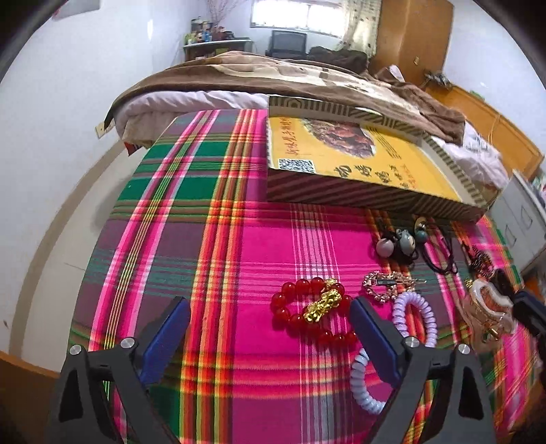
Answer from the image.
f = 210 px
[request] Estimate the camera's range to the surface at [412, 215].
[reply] 19.4cm
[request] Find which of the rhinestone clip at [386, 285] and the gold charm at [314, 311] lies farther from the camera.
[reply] The rhinestone clip
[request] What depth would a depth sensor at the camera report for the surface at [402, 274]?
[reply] 14.4cm
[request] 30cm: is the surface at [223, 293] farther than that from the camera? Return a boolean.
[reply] False
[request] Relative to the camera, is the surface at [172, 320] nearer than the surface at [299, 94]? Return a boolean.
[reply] True
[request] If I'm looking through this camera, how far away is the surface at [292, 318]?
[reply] 11.9cm
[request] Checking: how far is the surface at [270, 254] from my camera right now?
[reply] 15.3cm
